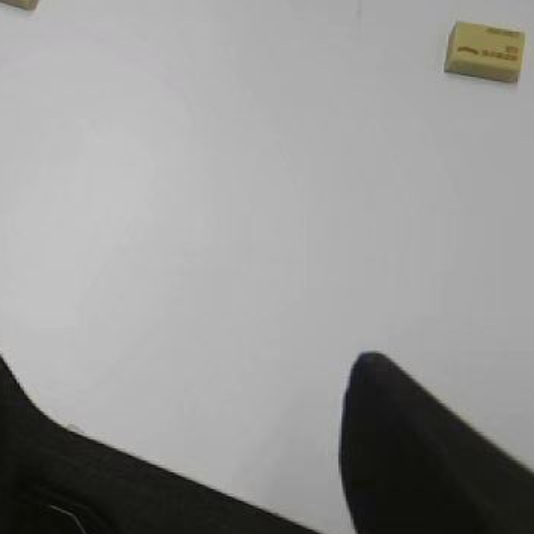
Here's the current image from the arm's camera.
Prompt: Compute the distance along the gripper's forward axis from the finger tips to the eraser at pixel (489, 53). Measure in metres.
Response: Still 0.243 metres.

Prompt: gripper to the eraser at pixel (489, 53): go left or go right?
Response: From what I can see, right.

